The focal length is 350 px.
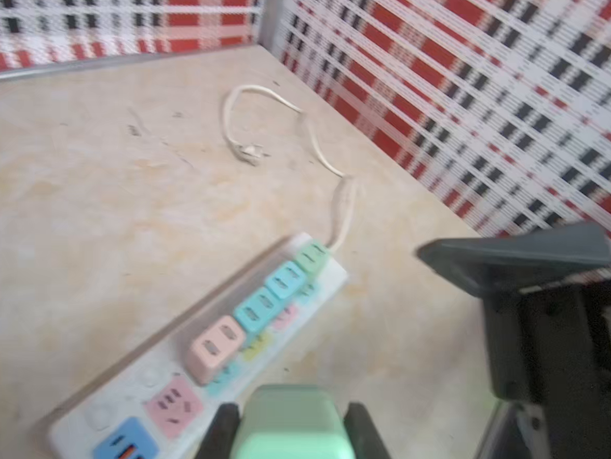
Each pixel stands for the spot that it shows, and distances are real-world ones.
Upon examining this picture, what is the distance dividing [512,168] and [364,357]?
43.0cm

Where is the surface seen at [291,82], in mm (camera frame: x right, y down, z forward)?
(-30, -280, 713)

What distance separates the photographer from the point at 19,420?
0.260 m

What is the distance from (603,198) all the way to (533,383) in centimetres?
52.2

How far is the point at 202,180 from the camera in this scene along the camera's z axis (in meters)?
0.471

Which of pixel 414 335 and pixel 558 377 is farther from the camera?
pixel 414 335

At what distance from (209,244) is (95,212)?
13.1 centimetres

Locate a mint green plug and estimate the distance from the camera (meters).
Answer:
[293,458], 0.073 meters

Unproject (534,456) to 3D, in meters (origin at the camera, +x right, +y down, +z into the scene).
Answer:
(0.111, 0.103, 0.177)

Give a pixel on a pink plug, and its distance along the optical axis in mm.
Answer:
(217,348), 271 mm

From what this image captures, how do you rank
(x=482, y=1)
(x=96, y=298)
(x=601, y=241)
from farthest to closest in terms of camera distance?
(x=482, y=1)
(x=96, y=298)
(x=601, y=241)

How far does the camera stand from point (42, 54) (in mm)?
533

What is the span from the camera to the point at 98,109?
0.485m

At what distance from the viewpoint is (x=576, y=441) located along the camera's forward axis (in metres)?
0.162

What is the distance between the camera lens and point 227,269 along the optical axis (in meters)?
0.403

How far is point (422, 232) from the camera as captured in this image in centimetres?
56.7

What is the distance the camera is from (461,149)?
2.159 ft

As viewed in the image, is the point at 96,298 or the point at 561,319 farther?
the point at 96,298

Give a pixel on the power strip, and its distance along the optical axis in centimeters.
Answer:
[104,417], 25.6 centimeters

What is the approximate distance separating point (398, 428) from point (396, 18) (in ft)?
2.022
